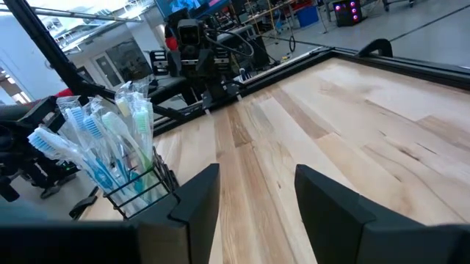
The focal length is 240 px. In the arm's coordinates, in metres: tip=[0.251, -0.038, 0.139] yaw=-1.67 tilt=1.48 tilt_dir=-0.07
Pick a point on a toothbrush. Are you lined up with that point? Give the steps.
Toothbrush: at (117, 154)
Spot straight below the gripper: below the picture
Gap right in the picture ≈ -0.183 m
Gap up in the picture ≈ 0.169 m
Picture right, in the arm's axes = (cos(yaw), sin(yaw)) = (cos(-1.67), sin(-1.67)) = (-0.099, -0.995)
Picture up, in the arm's axes = (-sin(yaw), cos(yaw)) = (0.995, -0.099)
Move = gap right * picture right + gap up * picture up = -0.183 * (-0.099, -0.995) + 0.169 * (0.995, -0.099) = (0.186, 0.165) m
Goal = tip + move = (0.251, -0.038) + (0.186, 0.165) = (0.437, 0.127) m
Distance to move = sqrt(0.186^2 + 0.165^2) = 0.249 m
Lined up (within 0.02 m)? 0.249 >= 0.02, so no
